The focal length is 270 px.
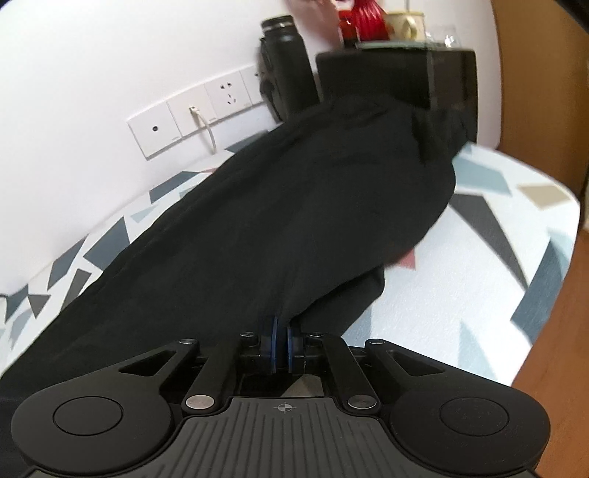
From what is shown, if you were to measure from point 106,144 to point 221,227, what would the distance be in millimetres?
368

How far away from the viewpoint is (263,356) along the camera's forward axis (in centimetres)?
9.5

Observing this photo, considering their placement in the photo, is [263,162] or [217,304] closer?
[217,304]

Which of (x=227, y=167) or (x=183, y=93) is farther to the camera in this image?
(x=183, y=93)

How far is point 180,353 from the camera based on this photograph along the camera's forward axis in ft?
0.268

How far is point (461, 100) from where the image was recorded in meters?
0.440

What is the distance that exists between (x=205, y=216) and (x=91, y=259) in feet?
0.849

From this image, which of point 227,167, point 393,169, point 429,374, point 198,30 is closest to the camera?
point 429,374

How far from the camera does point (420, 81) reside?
1.191 ft

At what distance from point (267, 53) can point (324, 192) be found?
39.3 cm

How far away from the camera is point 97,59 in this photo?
0.325 metres

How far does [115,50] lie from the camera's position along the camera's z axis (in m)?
0.335

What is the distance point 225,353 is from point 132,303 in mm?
163

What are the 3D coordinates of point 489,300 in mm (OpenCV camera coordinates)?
(157, 34, 163)

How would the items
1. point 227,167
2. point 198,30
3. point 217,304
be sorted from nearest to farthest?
point 217,304 → point 227,167 → point 198,30

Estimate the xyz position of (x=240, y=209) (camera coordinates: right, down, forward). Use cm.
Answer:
(-4.4, -4.8, 28.4)

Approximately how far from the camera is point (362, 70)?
0.448m

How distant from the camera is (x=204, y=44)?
0.421 meters

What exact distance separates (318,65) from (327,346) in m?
0.642

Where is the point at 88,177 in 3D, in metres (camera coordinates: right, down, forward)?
(-0.381, -0.155, 0.431)

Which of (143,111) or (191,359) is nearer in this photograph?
(191,359)

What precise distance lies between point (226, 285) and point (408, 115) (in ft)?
1.172

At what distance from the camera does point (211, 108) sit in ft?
1.640
